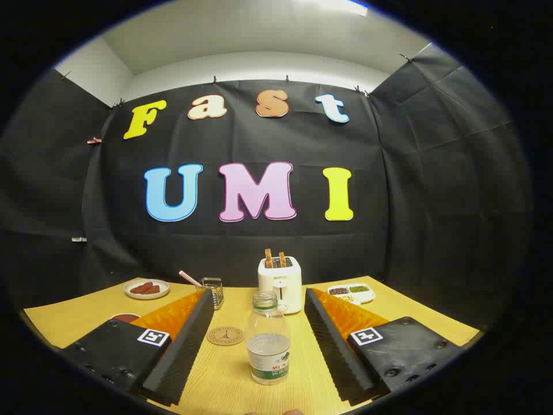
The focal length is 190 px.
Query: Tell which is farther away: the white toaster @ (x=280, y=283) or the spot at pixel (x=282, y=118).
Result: That's the spot at pixel (x=282, y=118).
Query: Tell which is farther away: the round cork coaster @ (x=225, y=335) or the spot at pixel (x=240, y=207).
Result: That's the spot at pixel (x=240, y=207).
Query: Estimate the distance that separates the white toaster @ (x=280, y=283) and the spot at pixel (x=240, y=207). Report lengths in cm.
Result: Approximately 48.2 centimeters.
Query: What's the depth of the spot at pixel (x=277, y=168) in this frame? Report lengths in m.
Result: The depth is 0.888 meters.
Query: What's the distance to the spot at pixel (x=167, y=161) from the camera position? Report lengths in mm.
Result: Around 840 millimeters.
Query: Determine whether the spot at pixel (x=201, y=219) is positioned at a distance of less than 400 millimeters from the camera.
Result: No.
